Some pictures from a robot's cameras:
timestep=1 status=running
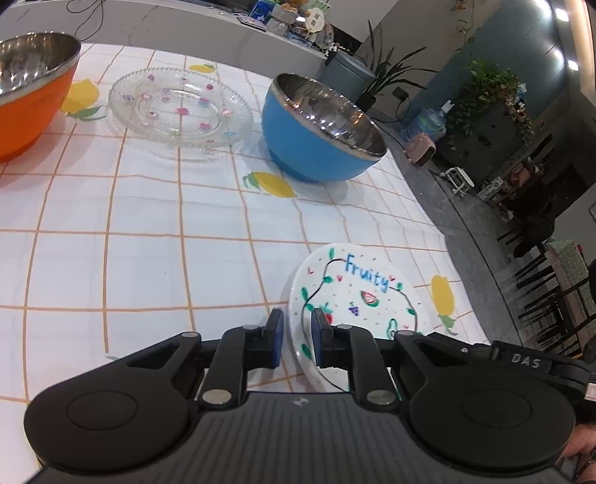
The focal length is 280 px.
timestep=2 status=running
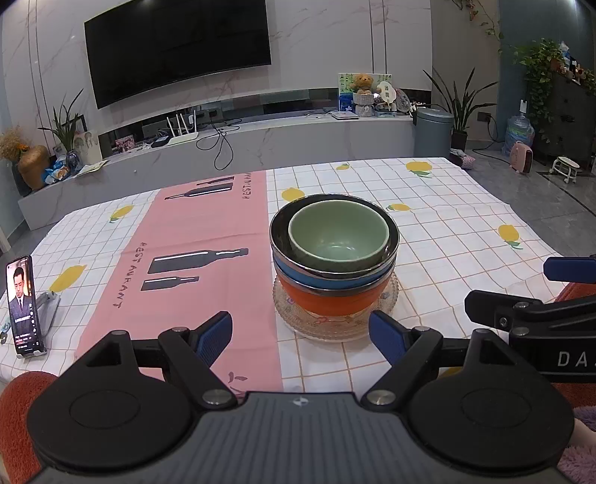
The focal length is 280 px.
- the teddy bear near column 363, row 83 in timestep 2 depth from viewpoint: 164.5 cm
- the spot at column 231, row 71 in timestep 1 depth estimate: 36.2 cm
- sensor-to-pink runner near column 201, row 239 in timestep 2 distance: 49.0 cm
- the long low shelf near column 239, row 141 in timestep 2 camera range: 160.0 cm
